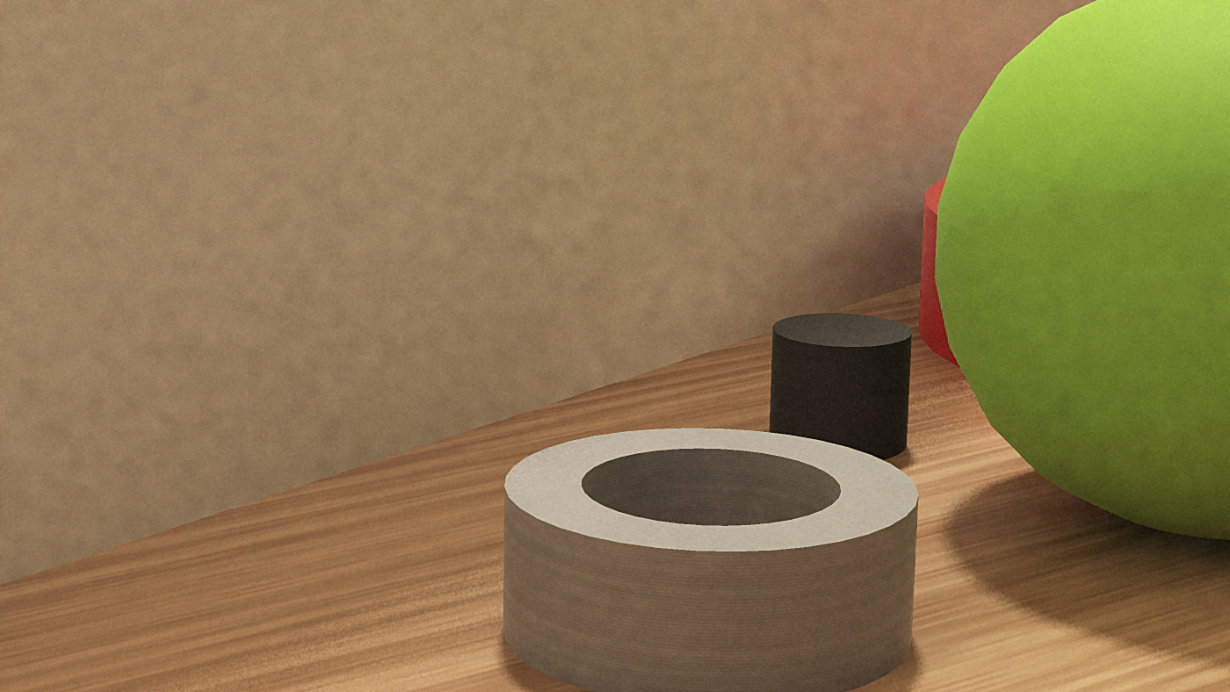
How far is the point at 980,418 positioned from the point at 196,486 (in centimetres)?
13.1

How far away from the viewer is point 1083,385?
1.167 feet

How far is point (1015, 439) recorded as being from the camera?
1.231ft

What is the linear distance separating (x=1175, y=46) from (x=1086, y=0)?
220 mm

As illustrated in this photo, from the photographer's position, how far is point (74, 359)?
360 mm

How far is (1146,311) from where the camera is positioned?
1.139 ft

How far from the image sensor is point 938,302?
1.569 feet

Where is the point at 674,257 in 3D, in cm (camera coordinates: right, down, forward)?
(1.0, -1.5, 46.6)

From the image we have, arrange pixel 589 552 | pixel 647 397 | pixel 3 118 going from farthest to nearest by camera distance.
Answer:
pixel 647 397 > pixel 3 118 > pixel 589 552

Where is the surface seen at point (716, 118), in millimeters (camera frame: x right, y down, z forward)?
(17, -39, 469)

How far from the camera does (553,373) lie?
17.48 inches

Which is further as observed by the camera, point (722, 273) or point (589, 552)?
point (722, 273)

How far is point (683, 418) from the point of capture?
438 millimetres

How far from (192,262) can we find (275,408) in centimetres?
2.9

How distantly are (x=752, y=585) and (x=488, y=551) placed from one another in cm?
6.5

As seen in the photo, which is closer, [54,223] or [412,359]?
[54,223]

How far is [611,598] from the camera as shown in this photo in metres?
0.319

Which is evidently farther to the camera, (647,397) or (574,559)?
(647,397)

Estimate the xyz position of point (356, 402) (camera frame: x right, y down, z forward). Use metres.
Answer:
(-0.038, 0.008, 0.406)

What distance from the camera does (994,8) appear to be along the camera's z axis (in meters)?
0.540

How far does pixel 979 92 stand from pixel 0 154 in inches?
9.76

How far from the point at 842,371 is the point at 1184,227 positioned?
0.079 m

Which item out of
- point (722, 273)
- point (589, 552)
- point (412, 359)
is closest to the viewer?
point (589, 552)
